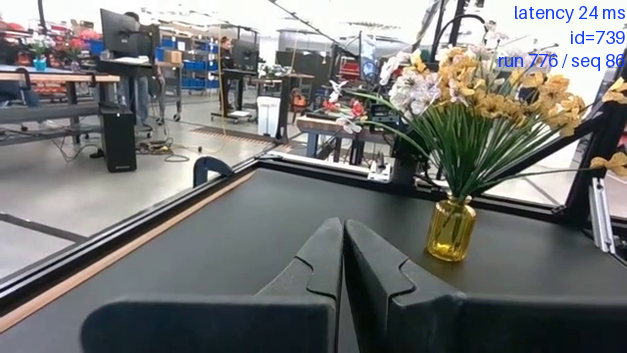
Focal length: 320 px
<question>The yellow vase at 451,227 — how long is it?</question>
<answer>approx. 95 millimeters</answer>
